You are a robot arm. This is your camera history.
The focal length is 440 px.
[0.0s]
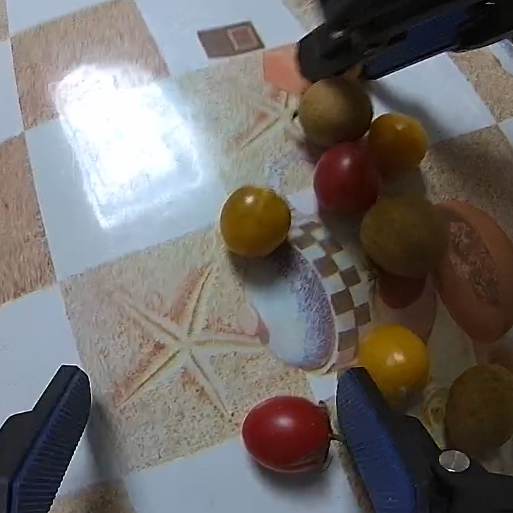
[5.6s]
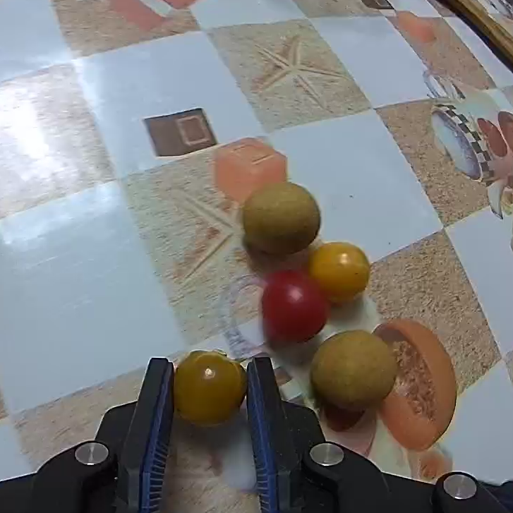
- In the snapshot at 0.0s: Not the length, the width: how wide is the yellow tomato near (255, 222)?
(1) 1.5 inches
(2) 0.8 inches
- (2)
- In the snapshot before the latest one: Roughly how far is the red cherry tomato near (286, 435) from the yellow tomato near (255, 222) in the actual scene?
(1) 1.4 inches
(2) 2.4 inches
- (2)
